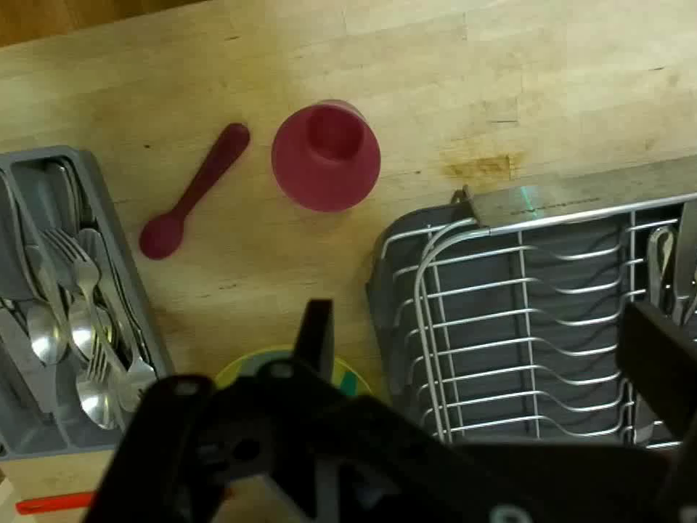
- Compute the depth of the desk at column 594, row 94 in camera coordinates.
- 42.3cm from the camera.
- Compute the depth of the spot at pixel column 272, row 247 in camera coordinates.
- 50.0cm from the camera.
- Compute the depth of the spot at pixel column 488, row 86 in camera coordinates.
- 42.5cm from the camera.
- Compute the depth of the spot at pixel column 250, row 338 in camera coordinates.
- 54.5cm from the camera.
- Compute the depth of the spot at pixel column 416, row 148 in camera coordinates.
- 45.1cm from the camera.
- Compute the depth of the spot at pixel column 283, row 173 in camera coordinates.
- 39.2cm from the camera.
